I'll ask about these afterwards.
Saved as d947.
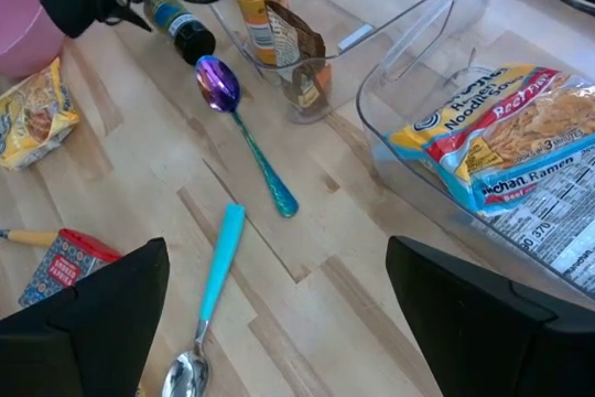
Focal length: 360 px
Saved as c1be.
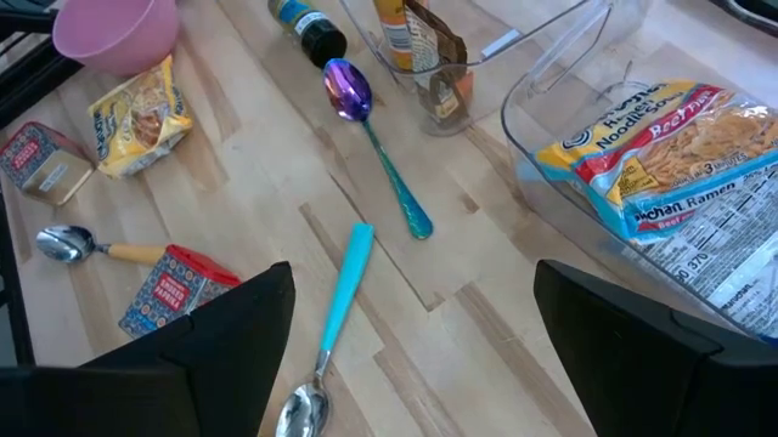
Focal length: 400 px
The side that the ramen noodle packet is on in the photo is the left.
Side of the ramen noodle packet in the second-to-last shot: right.
